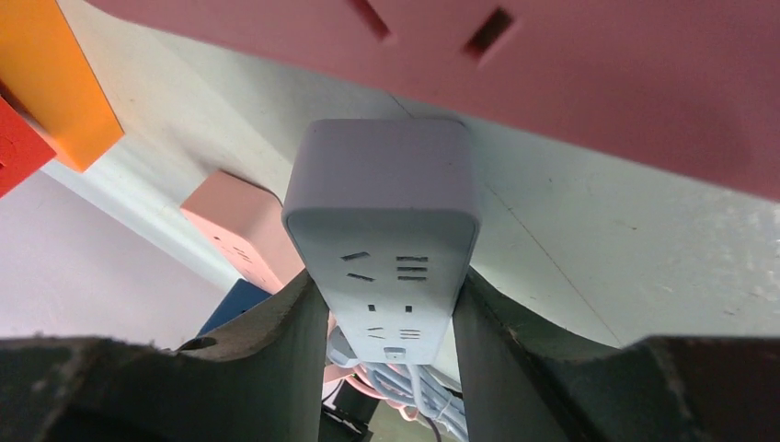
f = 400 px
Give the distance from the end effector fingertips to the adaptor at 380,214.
Looks like 0.071m.

